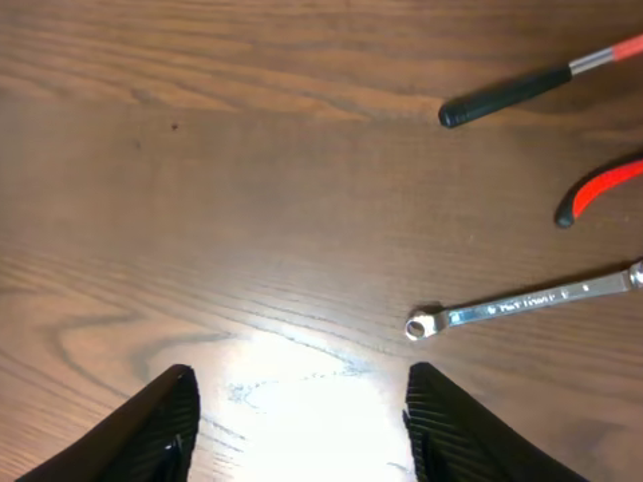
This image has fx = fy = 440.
[INFO] pixel (60, 364) depth value: 38.5 cm
[INFO] pixel (60, 364) to pixel (608, 386) straight line: 43.4 cm
[INFO] estimated depth of pixel (245, 178): 34.1 cm
[INFO] pixel (624, 43) camera depth: 27.6 cm
[INFO] foreground pick, pixel (413, 405) vs pixel (608, 386): pixel (413, 405)
[INFO] pixel (245, 178) ↔ pixel (413, 405) distance: 27.5 cm
[INFO] direct distance pixel (137, 304)–pixel (375, 305): 20.3 cm
[INFO] pixel (375, 305) distance to camera: 31.9 cm
